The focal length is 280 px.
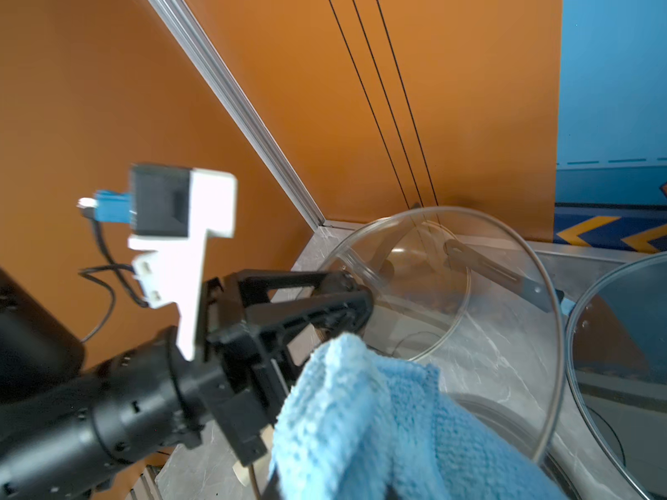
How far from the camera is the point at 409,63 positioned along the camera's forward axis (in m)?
0.43

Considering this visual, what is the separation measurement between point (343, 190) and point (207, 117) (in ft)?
1.20

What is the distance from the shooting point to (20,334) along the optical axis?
116mm

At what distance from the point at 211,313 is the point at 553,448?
0.45 metres

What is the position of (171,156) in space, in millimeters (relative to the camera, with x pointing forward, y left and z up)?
(601, 354, 189)

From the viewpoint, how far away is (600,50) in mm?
315

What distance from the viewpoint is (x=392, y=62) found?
1.436 ft

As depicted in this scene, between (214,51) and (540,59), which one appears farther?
(214,51)

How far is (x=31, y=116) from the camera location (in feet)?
1.46

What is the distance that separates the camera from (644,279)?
0.36m

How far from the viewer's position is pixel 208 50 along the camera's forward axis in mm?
600

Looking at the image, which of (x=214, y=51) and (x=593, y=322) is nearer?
(x=593, y=322)

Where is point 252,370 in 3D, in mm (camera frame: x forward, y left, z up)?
(148, 43, -59)

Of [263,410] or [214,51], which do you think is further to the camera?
[214,51]

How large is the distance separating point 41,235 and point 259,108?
484 millimetres

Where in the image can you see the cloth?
[371, 424]

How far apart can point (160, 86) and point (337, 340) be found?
69.6 cm

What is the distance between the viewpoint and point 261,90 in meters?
0.63
